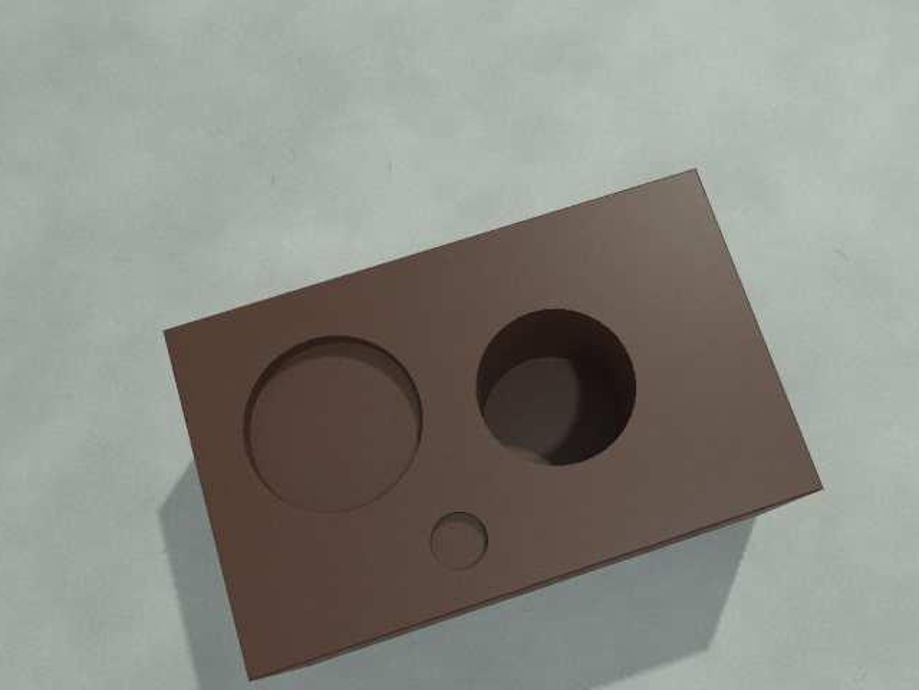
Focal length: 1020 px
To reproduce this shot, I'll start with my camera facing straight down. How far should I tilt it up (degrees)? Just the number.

15

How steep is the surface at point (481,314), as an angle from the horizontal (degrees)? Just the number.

0

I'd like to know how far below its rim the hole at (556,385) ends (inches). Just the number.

1.9

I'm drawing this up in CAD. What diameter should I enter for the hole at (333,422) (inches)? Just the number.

1.6

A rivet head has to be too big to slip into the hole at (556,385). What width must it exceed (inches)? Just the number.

1.5

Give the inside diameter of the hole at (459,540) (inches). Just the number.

0.5

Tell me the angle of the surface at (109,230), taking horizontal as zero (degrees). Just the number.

0

